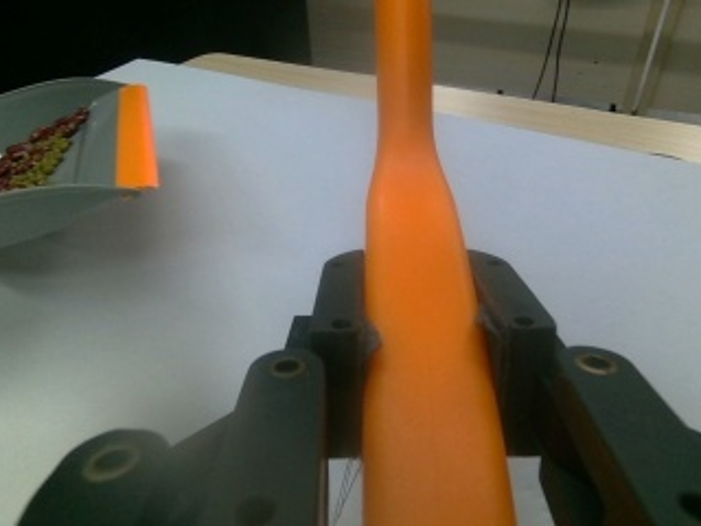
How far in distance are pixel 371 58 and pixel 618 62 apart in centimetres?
72.7

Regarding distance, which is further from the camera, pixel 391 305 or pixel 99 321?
pixel 99 321

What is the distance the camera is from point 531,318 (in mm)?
79

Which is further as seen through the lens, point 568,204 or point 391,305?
point 568,204

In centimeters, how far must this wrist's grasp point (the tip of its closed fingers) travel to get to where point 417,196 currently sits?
2.9

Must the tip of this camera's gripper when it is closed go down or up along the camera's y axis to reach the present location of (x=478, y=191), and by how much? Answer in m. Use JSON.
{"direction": "up", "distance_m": 0.050}

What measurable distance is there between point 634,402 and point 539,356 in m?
0.018

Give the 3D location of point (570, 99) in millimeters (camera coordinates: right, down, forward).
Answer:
(620, -459, 1308)

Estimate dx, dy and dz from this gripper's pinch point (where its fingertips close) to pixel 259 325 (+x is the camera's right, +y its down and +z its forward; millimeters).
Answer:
(-55, 23, 110)

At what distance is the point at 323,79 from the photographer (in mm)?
510

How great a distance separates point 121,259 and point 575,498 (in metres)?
0.265

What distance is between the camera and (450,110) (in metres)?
0.421

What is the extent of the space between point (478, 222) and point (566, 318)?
0.258 ft

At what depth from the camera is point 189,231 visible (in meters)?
0.287

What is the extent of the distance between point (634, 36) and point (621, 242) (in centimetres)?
120.5

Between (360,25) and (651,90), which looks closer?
(651,90)

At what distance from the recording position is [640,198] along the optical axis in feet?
0.871

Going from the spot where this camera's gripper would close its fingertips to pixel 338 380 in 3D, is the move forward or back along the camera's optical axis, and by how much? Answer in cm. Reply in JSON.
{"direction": "back", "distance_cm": 3.2}

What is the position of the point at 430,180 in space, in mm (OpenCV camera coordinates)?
(23, -23, 135)

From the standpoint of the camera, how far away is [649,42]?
1138 millimetres

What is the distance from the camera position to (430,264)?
100 mm

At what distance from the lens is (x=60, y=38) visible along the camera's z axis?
0.800m

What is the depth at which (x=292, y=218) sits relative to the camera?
287 millimetres

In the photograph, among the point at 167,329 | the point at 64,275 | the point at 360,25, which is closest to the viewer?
the point at 167,329

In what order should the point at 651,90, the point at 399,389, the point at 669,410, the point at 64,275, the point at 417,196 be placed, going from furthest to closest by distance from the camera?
the point at 651,90 → the point at 64,275 → the point at 417,196 → the point at 399,389 → the point at 669,410

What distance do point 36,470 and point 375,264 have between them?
6.37 inches

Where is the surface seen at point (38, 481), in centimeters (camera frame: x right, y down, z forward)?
(-11.3, 7.9, 17.6)
